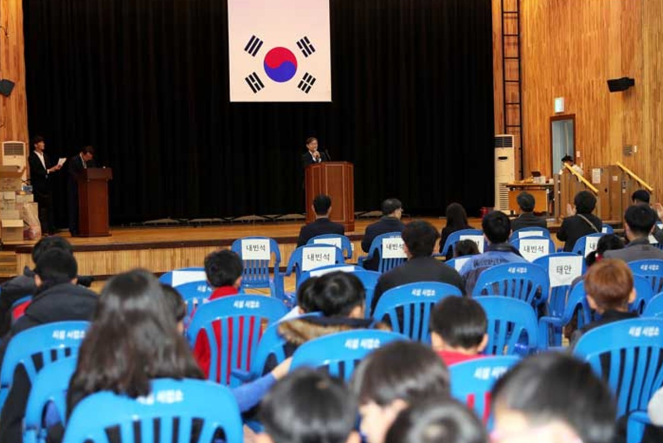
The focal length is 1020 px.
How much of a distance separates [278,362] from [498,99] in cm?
1675

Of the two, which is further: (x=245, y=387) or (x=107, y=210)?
(x=107, y=210)

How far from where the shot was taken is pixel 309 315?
12.2ft

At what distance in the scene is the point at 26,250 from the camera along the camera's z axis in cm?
1231

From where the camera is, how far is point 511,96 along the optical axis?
780 inches

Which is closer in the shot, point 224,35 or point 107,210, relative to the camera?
point 107,210

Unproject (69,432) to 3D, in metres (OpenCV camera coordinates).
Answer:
(-0.66, 0.53, 2.57)

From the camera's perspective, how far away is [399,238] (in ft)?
26.3

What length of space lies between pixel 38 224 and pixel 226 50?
5372 mm

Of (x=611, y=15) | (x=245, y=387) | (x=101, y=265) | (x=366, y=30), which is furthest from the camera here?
(x=366, y=30)

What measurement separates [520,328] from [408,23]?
15198 millimetres

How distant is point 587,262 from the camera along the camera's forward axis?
20.6 feet

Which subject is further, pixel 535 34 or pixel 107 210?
pixel 535 34

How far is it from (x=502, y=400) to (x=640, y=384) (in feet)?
7.16

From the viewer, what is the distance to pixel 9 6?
16565 millimetres

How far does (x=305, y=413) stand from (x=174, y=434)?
96 centimetres

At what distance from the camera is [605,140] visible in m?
16.4

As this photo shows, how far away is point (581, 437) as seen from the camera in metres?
1.62

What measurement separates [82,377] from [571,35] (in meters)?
15.8

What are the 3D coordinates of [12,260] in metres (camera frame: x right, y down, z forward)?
(-4.19, 0.51, 13.32)

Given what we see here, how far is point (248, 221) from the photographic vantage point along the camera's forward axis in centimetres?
1829

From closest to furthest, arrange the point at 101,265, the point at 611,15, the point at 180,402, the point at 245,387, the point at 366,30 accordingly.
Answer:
the point at 180,402 → the point at 245,387 → the point at 101,265 → the point at 611,15 → the point at 366,30

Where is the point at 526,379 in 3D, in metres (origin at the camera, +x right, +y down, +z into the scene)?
(0.32, 0.26, 1.66)
